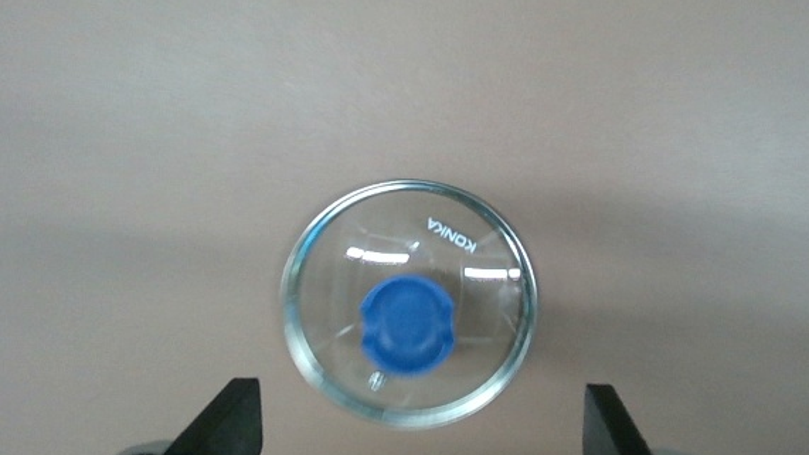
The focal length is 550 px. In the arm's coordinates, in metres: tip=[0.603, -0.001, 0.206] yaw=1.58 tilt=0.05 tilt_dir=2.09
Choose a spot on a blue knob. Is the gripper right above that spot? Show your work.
Blue knob: at (407, 311)
Where the gripper would land: (430, 295)
Gap right in the image ≈ -0.014 m
Gap up in the image ≈ -0.010 m
Image right, in the arm's axes = (cos(yaw), sin(yaw)) = (cos(1.58), sin(1.58)) = (-0.009, 1.000)
Image up, in the arm's axes = (-sin(yaw), cos(yaw)) = (-1.000, -0.009)
Move = gap right × image right + gap up × image up = -0.014 × (-0.009, 1.000) + (-0.010) × (-1.000, -0.009) = (0.010, -0.014) m
Target = tip + move = (0.603, -0.001) + (0.010, -0.014) = (0.613, -0.015) m
Distance to move = √(0.010² + (-0.014)²) = 0.017 m
Lined up (within 0.02 m)? 0.017 < 0.02, so yes
